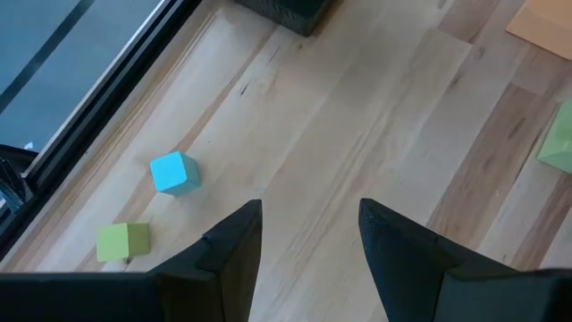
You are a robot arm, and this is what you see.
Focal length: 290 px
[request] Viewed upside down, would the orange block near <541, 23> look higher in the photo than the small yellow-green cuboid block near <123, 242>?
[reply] No
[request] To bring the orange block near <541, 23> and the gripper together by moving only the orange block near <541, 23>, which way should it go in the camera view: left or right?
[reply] Left
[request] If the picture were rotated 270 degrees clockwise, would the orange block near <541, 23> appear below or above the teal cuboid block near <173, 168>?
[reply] Above
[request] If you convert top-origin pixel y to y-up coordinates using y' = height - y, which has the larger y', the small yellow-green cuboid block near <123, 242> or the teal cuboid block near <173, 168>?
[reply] The teal cuboid block
